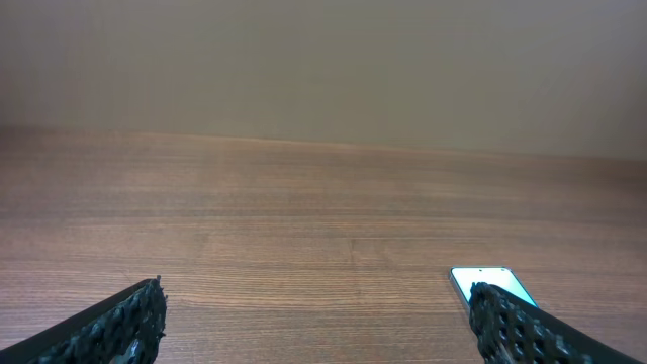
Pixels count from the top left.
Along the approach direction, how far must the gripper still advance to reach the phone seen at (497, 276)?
About 19.6 centimetres.
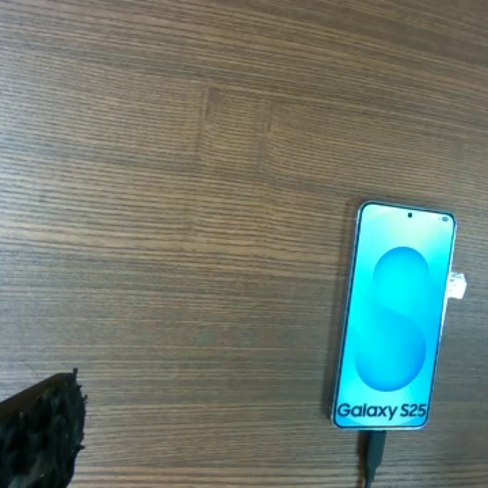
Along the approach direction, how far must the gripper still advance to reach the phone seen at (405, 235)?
About 18.4 centimetres.
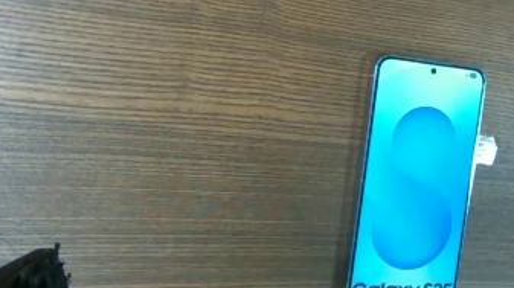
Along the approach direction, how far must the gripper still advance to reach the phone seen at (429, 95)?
About 18.4 centimetres.
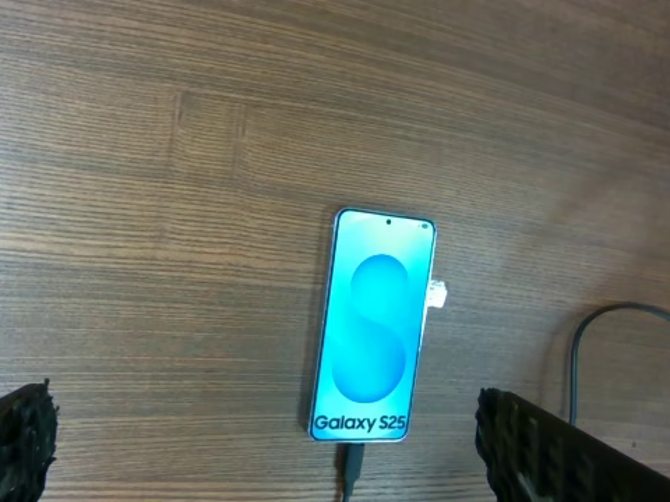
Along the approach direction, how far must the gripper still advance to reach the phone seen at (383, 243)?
About 18.5 centimetres.
